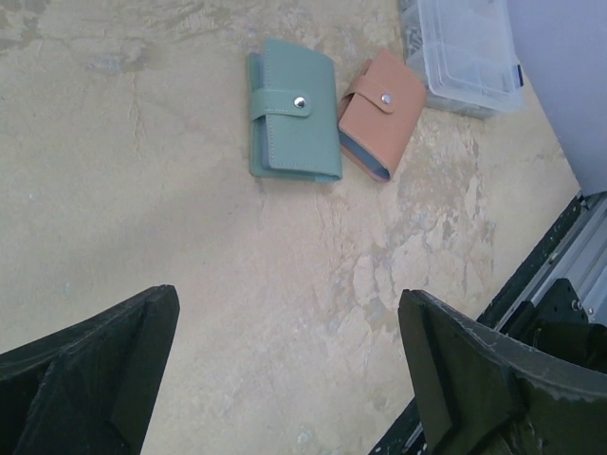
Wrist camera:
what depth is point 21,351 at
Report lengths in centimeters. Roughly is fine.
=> 9 centimeters
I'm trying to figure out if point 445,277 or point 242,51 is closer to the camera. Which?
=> point 242,51
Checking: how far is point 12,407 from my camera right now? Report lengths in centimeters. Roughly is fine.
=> 7 centimeters
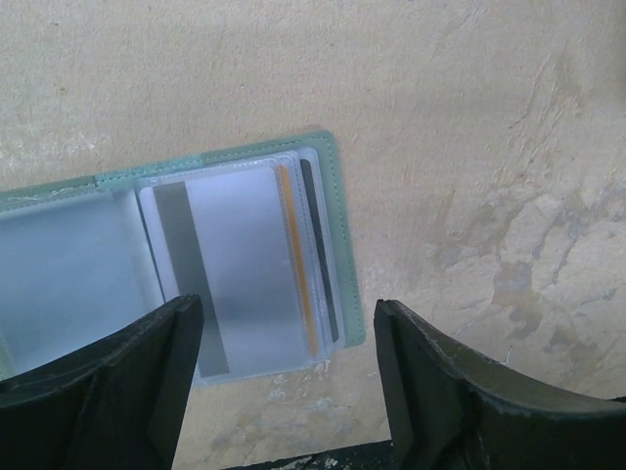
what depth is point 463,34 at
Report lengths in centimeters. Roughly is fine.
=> 20 centimeters
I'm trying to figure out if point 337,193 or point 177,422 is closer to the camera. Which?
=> point 177,422
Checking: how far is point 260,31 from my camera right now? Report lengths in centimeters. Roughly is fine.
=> 18 centimeters
